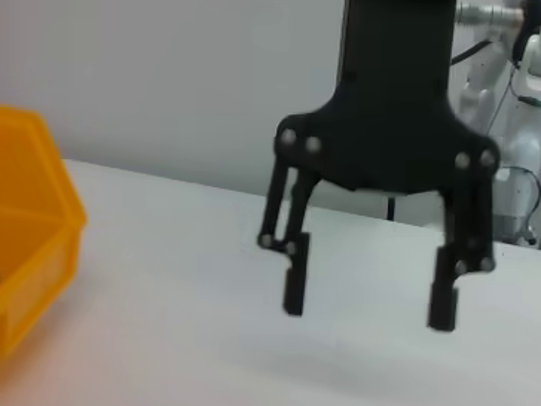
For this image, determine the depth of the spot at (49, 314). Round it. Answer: 55cm.
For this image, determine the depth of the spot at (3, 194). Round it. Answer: 54cm.
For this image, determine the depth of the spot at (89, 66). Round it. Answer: 85cm.
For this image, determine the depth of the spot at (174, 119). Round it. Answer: 86cm.
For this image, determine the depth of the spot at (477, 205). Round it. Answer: 38cm.
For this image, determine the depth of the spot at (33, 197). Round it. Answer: 54cm.
